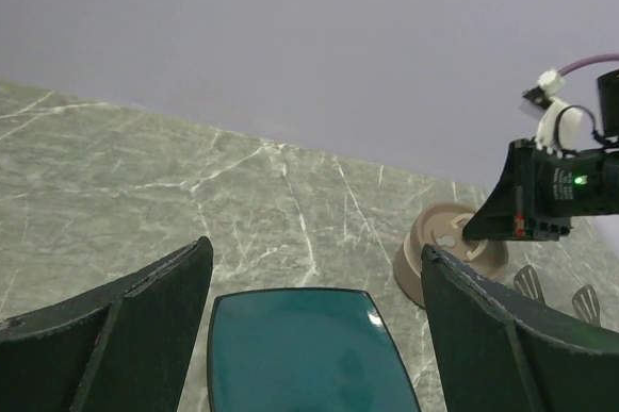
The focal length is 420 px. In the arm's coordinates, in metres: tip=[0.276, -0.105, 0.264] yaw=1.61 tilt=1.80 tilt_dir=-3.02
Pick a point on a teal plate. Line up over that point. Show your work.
Teal plate: pixel (308, 379)
Spot straight below the gripper: below the picture
Gap right in the picture: about 0.073 m
Gap up in the picture: about 0.095 m
Picture right, in the arm's axes = (cos(yaw), sin(yaw)) = (cos(1.61), sin(1.61)) = (-0.039, 0.999)
Picture up, in the arm's axes = (-sin(yaw), cos(yaw)) = (-0.999, -0.039)
Move = gap right * picture right + gap up * picture up = 0.073 * (-0.039, 0.999) + 0.095 * (-0.999, -0.039) = (-0.098, 0.069) m
New position = tip + move = (0.276, -0.105) + (-0.098, 0.069) = (0.178, -0.036) m
Distance to move = sqrt((-0.098)^2 + 0.069^2) = 0.120 m
Lined up to begin with (within 0.02 m)? 0.120 >= 0.02, so no
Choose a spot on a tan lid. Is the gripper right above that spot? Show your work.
Tan lid: pixel (438, 225)
Spot straight below the gripper: below the picture
Gap right in the picture: about 0.201 m
Gap up in the picture: about 0.279 m
Picture right, in the arm's axes = (cos(yaw), sin(yaw)) = (cos(1.61), sin(1.61)) = (-0.039, 0.999)
Picture up, in the arm's axes = (-sin(yaw), cos(yaw)) = (-0.999, -0.039)
Move = gap right * picture right + gap up * picture up = 0.201 * (-0.039, 0.999) + 0.279 * (-0.999, -0.039) = (-0.287, 0.190) m
New position = tip + move = (0.276, -0.105) + (-0.287, 0.190) = (-0.011, 0.085) m
Distance to move = sqrt((-0.287)^2 + 0.190^2) = 0.344 m
Lined up (within 0.02 m)? 0.344 >= 0.02, so no
